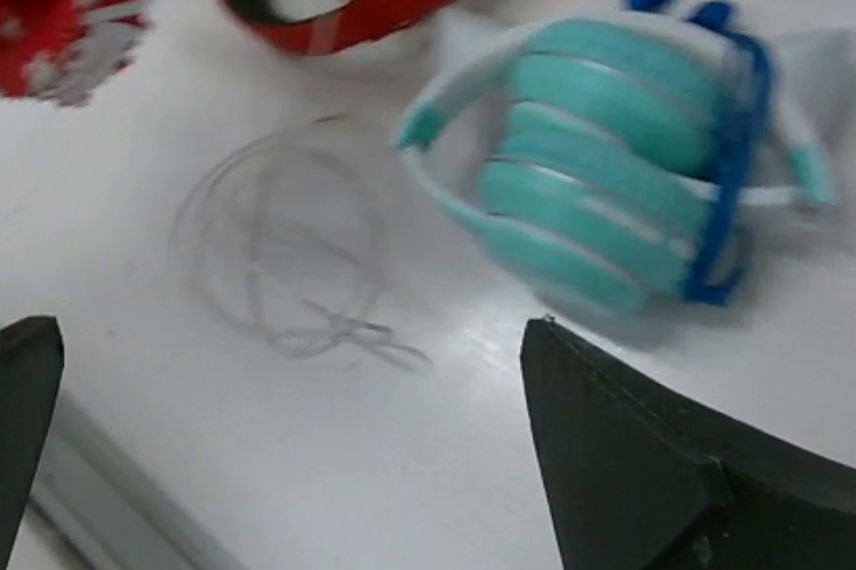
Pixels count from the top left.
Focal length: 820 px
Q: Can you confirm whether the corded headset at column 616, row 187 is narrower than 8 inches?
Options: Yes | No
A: Yes
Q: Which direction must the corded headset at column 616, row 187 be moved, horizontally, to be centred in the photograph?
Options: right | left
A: left
